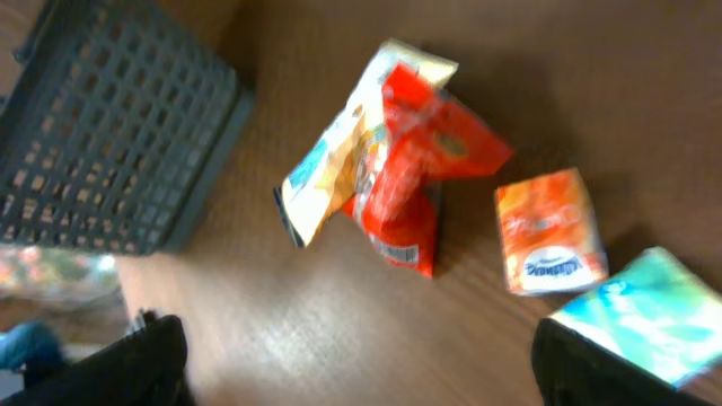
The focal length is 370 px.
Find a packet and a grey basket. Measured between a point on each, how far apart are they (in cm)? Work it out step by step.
Packet: at (555, 259), depth ≈ 22.0 cm
Grey basket: at (126, 113), depth ≈ 50.3 cm
Gap in the image plane ≈ 46.7 cm
Depth gap = 50.3 - 22.0 = 28.3 cm
Total distance = √(gap in the image plane² + depth gap²) = √(46.7² + 28.3²) = 54.6 cm
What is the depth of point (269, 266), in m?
0.452
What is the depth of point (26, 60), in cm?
41.7
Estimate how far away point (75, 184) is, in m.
0.489
